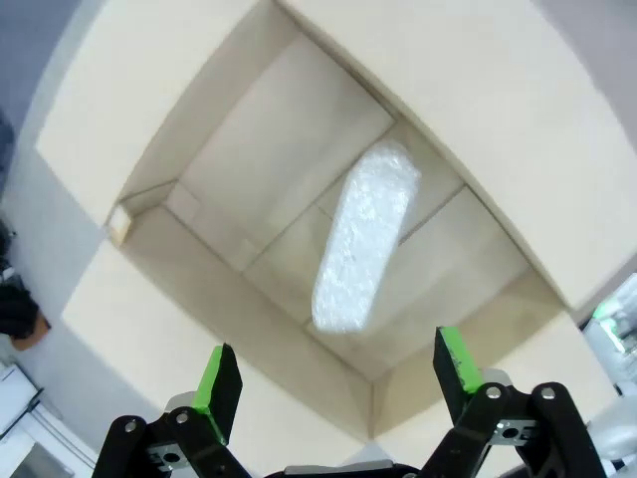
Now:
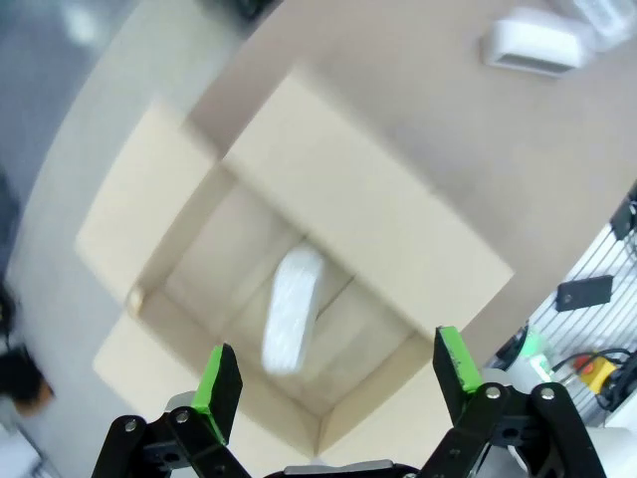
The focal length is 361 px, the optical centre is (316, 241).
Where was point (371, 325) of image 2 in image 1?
[461, 266]
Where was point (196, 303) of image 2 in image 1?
[213, 224]
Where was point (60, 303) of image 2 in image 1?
[55, 229]
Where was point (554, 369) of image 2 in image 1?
[622, 338]
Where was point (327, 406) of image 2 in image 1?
[383, 370]
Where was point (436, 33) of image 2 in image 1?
out of view
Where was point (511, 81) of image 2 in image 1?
out of view
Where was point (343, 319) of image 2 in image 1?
[425, 256]
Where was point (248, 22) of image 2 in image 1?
out of view
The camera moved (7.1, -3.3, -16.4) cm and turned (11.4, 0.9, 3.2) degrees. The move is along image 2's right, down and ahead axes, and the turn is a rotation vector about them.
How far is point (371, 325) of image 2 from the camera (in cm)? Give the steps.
In image 1: (461, 266)
Lens distortion: too large to triangulate
Depth: about 51.9 cm
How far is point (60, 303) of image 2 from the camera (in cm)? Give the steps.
In image 1: (55, 229)
Lens distortion: too large to triangulate
Depth: about 165.1 cm
